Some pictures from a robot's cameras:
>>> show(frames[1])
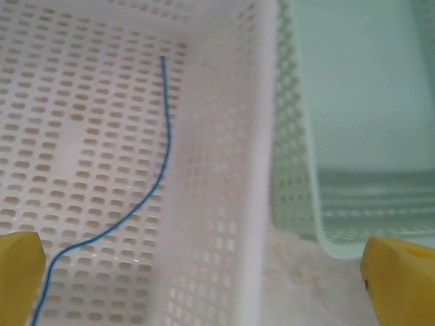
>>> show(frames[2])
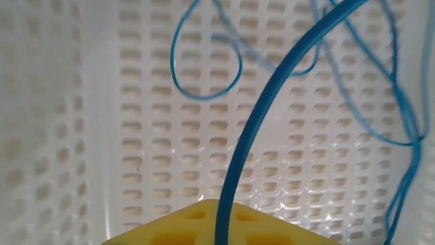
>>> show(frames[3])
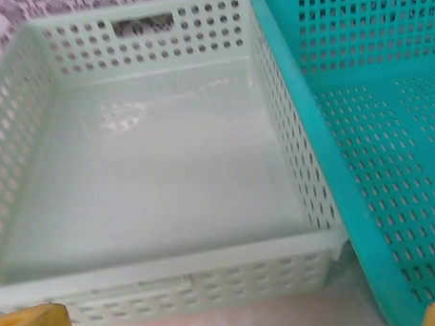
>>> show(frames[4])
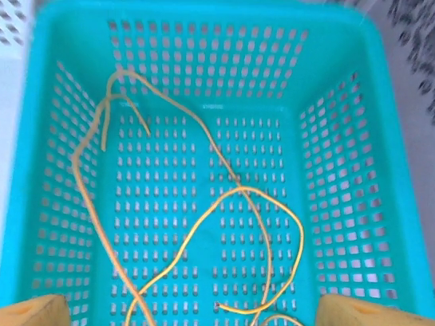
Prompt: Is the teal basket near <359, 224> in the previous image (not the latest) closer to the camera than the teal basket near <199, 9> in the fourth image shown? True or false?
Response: True.

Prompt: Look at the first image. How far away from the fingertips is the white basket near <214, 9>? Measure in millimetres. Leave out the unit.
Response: 255

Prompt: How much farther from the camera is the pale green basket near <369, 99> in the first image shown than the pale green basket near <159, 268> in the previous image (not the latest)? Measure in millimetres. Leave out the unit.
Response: 190

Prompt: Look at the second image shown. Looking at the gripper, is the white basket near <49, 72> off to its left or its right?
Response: left

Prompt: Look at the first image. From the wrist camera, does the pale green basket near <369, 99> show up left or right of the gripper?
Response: right

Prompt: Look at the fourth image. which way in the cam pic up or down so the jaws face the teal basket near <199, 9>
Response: up

